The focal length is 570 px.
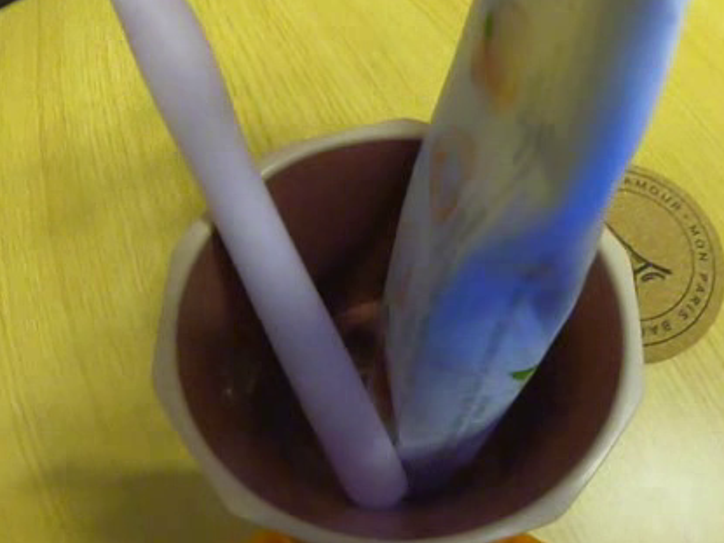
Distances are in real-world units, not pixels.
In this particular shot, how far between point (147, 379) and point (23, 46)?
238mm

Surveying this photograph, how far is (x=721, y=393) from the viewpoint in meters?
0.18

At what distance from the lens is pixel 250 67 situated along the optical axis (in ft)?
0.79

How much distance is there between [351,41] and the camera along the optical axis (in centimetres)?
24.5

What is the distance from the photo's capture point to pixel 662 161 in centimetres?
21.2

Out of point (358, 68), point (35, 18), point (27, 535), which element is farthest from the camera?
point (35, 18)

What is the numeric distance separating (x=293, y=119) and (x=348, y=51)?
0.05 meters

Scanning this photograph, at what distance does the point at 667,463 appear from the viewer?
0.552ft

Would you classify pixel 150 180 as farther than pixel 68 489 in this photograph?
Yes

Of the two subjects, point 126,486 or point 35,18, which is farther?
point 35,18

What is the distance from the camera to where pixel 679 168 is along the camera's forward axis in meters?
0.21

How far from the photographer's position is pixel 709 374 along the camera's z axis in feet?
0.59

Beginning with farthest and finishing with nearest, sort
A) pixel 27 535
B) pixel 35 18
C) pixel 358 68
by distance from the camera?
pixel 35 18 > pixel 358 68 > pixel 27 535

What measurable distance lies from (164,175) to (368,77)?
0.10 metres

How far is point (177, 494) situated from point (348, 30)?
0.785 ft

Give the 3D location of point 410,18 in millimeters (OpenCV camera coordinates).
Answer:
(22, -141, 248)

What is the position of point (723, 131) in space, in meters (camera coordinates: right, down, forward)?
(0.170, -0.075, 0.217)

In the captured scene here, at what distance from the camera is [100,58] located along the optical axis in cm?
25.0

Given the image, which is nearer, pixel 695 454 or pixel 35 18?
pixel 695 454

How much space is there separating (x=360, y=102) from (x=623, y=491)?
0.673ft

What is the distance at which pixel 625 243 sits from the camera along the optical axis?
199mm

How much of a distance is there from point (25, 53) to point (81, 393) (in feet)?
0.73

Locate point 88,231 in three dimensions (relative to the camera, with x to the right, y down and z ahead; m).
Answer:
(-0.115, -0.018, 0.214)
